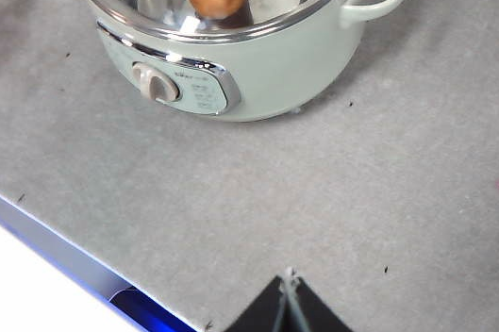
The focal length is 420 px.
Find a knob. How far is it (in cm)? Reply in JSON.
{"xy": [155, 84], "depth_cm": 33.5}
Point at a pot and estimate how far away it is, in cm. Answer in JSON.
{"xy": [251, 65], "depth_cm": 32.4}
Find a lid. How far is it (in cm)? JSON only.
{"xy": [155, 6], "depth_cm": 41.4}
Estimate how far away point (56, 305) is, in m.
0.38
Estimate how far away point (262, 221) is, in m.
0.40
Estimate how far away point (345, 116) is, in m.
0.42
